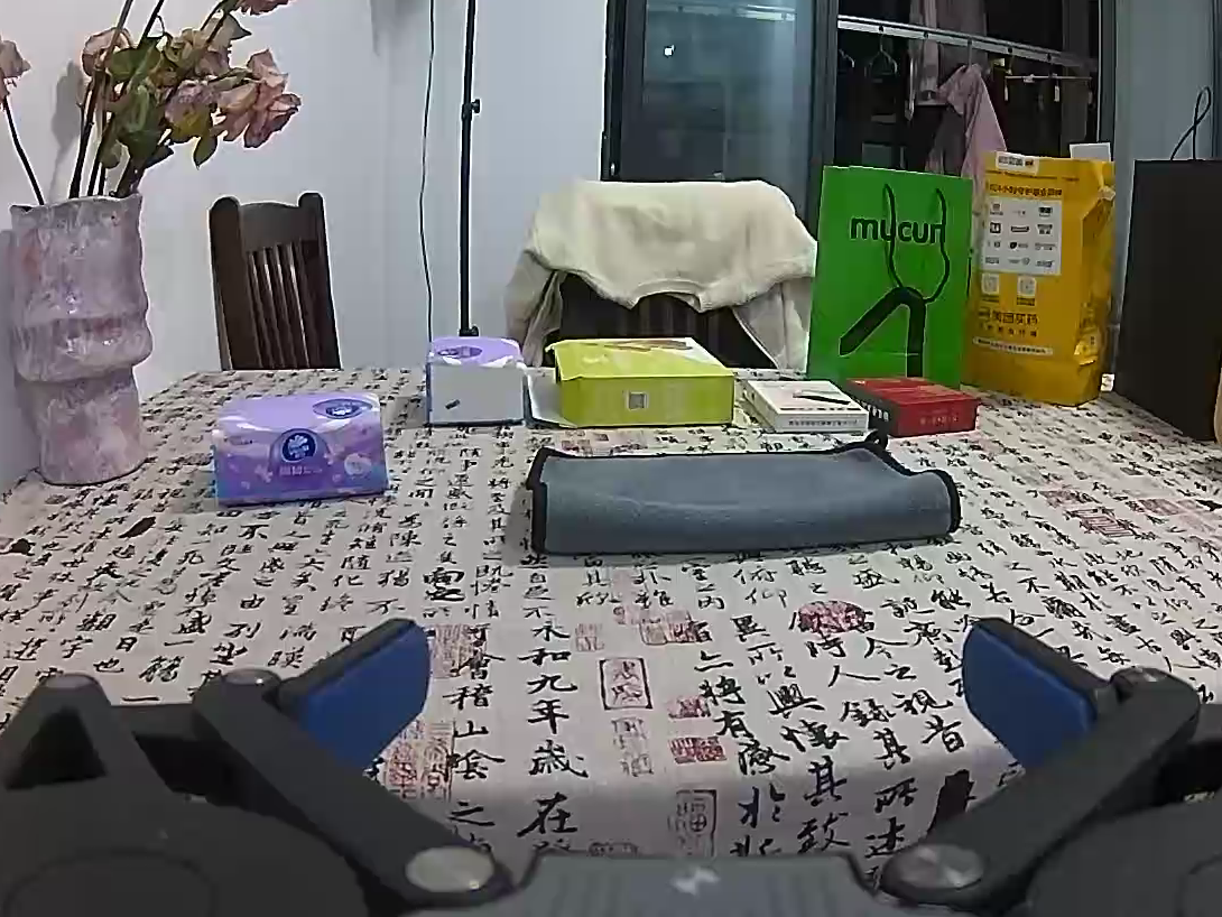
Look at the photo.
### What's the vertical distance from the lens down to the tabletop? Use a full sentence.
The camera is 23.0 cm above the tabletop.

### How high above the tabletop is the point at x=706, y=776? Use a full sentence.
The point at x=706, y=776 is 0.0 cm above the tabletop.

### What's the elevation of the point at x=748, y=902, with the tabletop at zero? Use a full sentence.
Relative to the tabletop, the height of the point at x=748, y=902 is 18.0 cm.

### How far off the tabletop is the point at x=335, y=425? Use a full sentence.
Measured up from the tabletop, the point at x=335, y=425 is at 5.8 cm.

